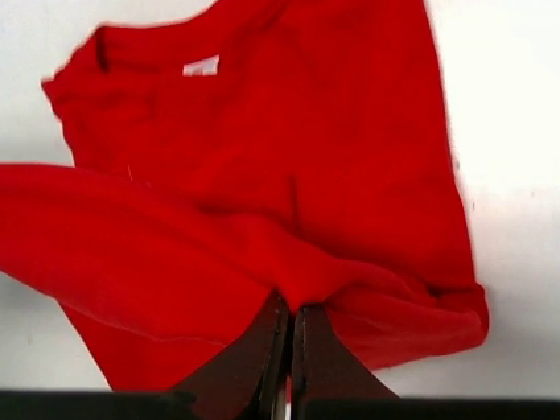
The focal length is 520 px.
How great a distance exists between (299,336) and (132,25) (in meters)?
0.306

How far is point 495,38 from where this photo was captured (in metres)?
0.260

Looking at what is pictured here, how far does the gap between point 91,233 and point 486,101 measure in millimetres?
199

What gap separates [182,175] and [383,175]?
0.130 metres

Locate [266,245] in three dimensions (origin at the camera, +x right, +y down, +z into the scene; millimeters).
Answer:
(-4, 11, 163)

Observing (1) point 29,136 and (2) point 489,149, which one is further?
(1) point 29,136

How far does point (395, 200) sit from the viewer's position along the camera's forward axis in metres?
0.272

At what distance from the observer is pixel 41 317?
40.0cm

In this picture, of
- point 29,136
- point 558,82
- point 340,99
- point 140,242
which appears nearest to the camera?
point 140,242

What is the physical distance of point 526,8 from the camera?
0.833 feet

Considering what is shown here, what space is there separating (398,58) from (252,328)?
20.5cm

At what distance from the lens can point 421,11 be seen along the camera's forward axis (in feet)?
0.893

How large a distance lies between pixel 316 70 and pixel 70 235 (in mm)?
160

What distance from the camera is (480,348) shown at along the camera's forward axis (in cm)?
26.7

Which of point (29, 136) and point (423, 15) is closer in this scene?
point (423, 15)

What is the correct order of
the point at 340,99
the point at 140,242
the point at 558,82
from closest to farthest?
the point at 140,242
the point at 558,82
the point at 340,99

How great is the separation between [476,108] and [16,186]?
0.220m

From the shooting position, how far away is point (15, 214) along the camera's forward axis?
22.8 centimetres

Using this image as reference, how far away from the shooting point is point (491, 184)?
0.263 metres

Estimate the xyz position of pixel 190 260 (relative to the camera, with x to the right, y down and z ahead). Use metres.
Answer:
(-0.031, 0.018, 0.182)

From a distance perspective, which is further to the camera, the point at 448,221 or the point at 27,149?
the point at 27,149

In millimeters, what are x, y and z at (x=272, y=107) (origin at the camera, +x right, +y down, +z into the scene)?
(-4, -59, 309)

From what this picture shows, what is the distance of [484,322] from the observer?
258 millimetres
